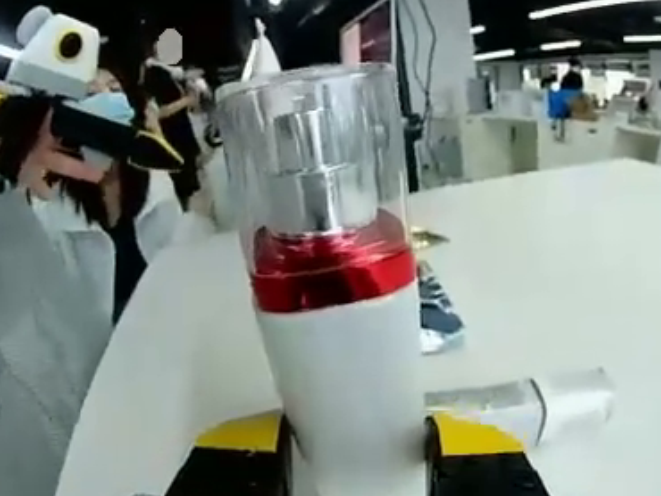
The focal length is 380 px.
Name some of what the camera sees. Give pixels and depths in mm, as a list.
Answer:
- white bottle [334,332]: 77 mm
- white tube [515,407]: 148 mm

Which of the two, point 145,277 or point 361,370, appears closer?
point 361,370

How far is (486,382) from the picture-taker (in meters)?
0.20

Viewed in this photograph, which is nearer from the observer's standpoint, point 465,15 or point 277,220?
point 277,220

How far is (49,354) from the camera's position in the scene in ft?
0.81

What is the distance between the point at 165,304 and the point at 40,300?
14.1 centimetres

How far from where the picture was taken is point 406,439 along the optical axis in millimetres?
89

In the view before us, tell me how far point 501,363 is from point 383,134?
19.9 centimetres

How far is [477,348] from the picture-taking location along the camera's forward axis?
0.782 ft

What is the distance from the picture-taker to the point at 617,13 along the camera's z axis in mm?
3793

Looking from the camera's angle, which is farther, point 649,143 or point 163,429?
point 649,143

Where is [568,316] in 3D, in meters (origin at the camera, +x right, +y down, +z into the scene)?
(0.182, 0.054, 0.245)

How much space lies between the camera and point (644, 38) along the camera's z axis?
371.3cm

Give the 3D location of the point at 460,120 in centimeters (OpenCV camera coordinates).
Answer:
(137.0, -137.0, 370.1)

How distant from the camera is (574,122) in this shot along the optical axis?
225.0cm

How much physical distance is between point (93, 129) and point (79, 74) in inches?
2.12

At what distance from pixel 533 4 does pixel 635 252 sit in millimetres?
5984

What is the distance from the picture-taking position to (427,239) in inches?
17.52
